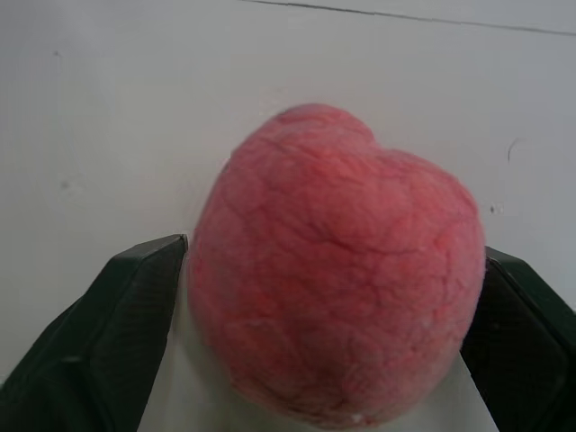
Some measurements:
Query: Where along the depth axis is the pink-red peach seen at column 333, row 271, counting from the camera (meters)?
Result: Approximately 0.056m.
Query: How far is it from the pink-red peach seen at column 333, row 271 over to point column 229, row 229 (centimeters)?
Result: Approximately 2.1cm.
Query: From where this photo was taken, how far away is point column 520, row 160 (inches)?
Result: Approximately 4.9in.
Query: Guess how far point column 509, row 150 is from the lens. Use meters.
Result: Approximately 0.126m.
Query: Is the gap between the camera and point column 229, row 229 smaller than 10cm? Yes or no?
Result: Yes.
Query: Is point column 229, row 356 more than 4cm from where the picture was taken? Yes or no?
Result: Yes.
